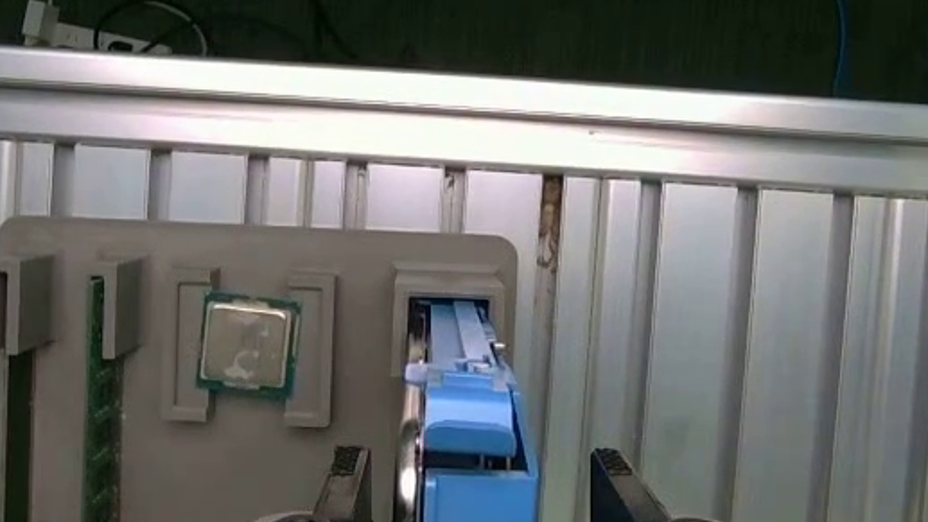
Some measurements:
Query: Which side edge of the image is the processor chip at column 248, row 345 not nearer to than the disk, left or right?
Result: right
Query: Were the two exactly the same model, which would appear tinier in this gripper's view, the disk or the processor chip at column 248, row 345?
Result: the processor chip
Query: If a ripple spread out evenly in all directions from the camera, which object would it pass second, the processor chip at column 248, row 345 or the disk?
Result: the processor chip
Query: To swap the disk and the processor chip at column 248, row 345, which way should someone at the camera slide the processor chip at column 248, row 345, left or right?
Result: right
